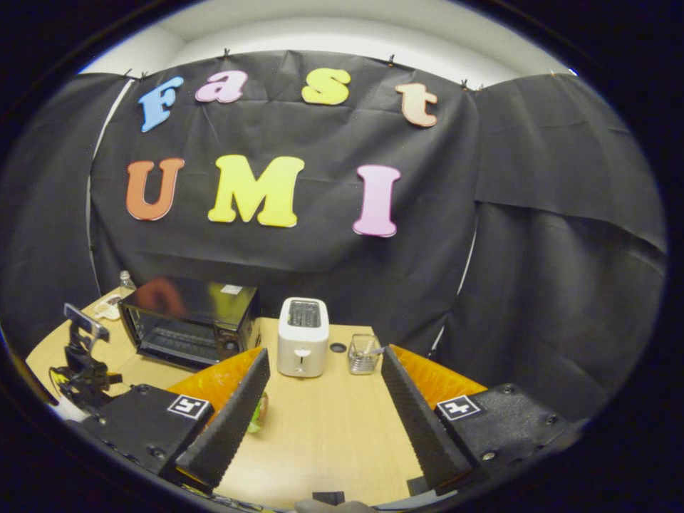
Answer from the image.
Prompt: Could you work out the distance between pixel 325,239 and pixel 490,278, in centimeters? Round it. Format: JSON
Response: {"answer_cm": 65}

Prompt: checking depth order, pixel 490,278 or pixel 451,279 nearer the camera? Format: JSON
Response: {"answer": "pixel 490,278"}

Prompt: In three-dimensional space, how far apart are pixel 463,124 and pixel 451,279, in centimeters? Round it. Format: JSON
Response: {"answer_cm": 81}

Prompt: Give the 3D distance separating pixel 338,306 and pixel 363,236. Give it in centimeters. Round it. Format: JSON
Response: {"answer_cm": 32}

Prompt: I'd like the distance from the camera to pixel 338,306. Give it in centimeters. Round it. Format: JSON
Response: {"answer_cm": 86}

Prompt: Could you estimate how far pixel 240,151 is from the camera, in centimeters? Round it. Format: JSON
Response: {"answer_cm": 71}

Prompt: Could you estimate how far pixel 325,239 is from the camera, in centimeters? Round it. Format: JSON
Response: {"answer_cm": 81}

